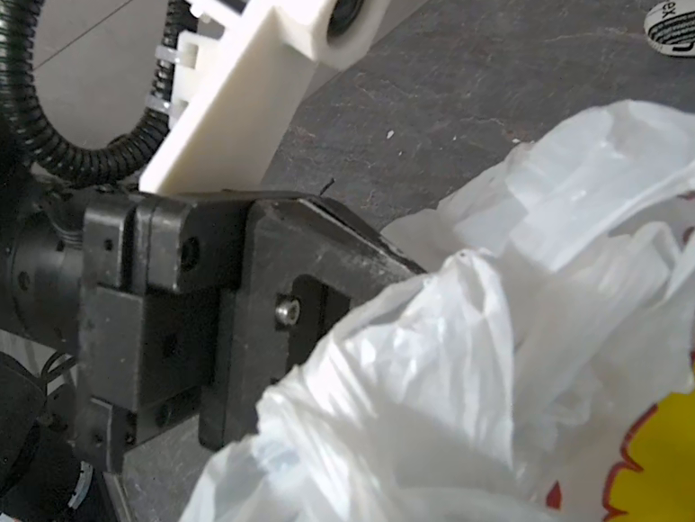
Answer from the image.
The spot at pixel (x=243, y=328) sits 15.7 cm from the camera.
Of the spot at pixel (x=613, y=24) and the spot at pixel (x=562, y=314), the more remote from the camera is the spot at pixel (x=613, y=24).
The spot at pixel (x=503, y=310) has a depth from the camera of 11.7 cm.
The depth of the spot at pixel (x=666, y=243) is 14.0 cm.
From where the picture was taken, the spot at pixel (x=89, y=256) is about 14.1 cm away.
